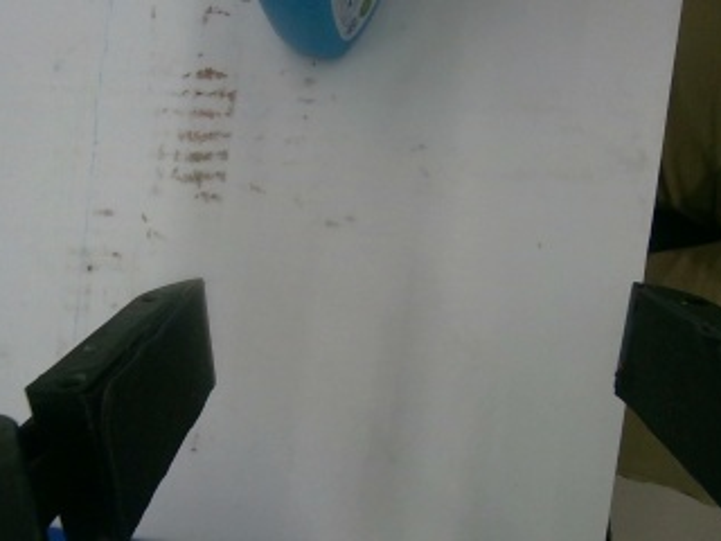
**Depth estimate for the spot at 248,476, please. (Unit: millimeters)**
265mm

**Depth of the spot at 548,343 from the viewer, in millimeters?**
252mm

**How far apart are the spot at 161,262 and the spot at 708,201 in real space, point to point, in millimeters?**
394mm

**the depth at the spot at 161,262, in millimeters?**
268mm

